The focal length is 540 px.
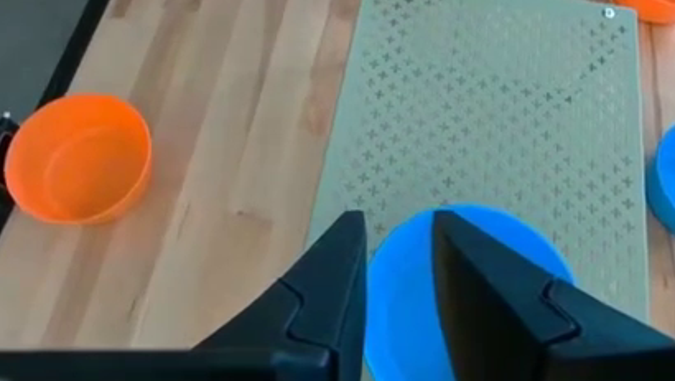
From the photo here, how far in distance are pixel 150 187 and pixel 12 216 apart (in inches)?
4.74

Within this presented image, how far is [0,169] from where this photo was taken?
458 mm

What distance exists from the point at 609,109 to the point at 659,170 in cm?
13.5

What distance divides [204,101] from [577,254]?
0.361 metres

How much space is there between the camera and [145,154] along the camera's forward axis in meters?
0.477

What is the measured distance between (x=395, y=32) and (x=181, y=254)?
26.1 centimetres

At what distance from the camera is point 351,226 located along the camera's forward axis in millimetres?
98

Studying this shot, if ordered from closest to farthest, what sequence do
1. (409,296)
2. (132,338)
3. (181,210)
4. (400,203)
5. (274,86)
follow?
(409,296), (400,203), (132,338), (181,210), (274,86)

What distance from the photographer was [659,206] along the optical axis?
0.476 meters

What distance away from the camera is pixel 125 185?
0.490 metres

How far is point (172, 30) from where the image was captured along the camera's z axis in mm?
554

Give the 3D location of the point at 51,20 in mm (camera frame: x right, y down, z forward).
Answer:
(-809, -481, 1512)

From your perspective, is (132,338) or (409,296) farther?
(132,338)

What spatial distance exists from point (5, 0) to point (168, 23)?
1.306m

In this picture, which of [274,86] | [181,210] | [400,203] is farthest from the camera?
[274,86]

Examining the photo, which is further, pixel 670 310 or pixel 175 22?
pixel 175 22

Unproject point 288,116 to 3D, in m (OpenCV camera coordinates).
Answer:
(-0.047, -0.072, 0.521)

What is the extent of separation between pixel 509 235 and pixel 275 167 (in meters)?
0.263

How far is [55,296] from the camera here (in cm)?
46.3

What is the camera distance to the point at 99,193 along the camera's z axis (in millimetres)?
488

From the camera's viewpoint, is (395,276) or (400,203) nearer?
(395,276)

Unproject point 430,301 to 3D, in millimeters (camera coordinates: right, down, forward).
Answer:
(49, 58, 287)

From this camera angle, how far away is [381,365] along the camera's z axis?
26.7 centimetres
